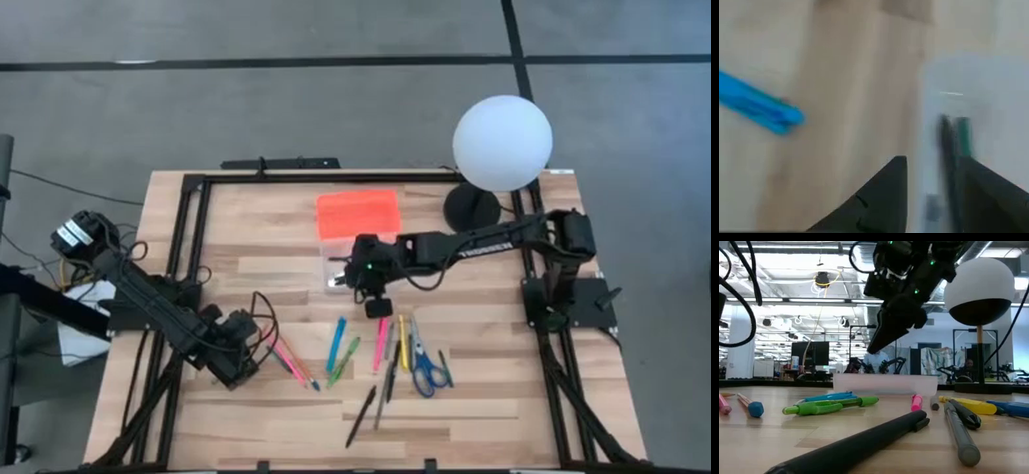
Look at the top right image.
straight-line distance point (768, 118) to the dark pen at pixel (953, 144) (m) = 0.112
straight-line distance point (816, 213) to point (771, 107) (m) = 0.064
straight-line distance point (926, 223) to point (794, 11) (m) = 0.157
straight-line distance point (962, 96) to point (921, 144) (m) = 0.044
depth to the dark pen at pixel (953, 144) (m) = 0.197
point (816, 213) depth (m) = 0.180
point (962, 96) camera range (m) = 0.206
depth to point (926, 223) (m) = 0.184
